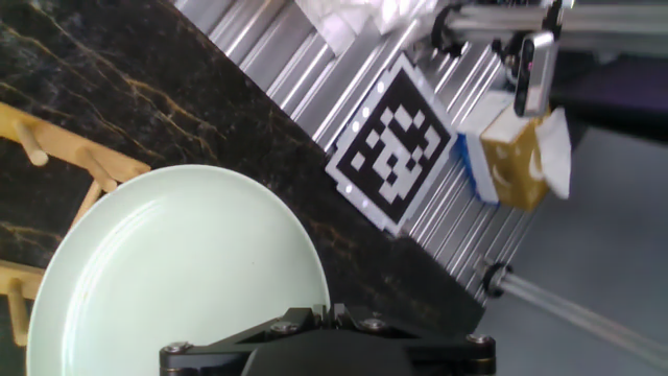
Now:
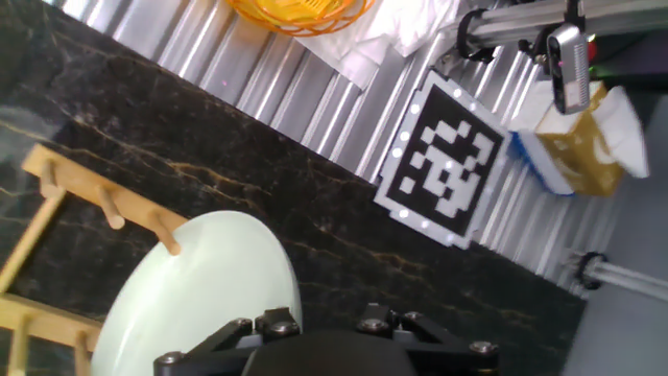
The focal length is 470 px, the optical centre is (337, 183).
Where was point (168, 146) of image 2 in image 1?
[128, 60]
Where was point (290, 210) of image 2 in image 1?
[242, 159]
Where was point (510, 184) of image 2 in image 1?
[446, 183]
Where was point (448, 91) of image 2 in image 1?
[413, 78]
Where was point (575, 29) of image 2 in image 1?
[550, 36]
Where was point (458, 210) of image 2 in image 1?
[397, 197]
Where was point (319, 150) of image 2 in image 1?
[283, 106]
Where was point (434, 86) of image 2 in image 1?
[402, 70]
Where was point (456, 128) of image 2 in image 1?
[412, 117]
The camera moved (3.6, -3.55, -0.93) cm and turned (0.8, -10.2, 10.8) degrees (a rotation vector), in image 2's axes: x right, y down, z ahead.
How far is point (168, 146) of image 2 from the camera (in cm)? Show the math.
Match in image 1: (128, 60)
Lens distortion: small
With the camera's turn undone = (128, 60) rotated by (-0.8, 10.2, -10.8) degrees = (205, 105)
Shift in y = 105 - 146 = -41 px
Pixels from centre = 105 - 183 = -78 px
Depth = (focal length * move down - pixels from centre * move ahead) / shift = (470 * (-3.55) - (-78) * (-0.93)) / (-41) = (-1668.5 - 72.54) / (-41) = -1741.04 / (-41) = 42.5 cm
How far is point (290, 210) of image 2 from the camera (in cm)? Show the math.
Match in image 1: (242, 159)
Lens distortion: small
With the camera's turn undone = (242, 159) rotated by (-0.8, 10.2, -10.8) degrees = (324, 176)
Shift in x = 324 - 290 = 34 px
Pixels from centre = 324 - 337 = -13 px
Depth = (focal length * move right - pixels from centre * move ahead) / shift = (470 * 3.6 - (-13) * (-0.93)) / 34 = (1692 - 12.09) / 34 = 1679.91 / 34 = 49.4 cm
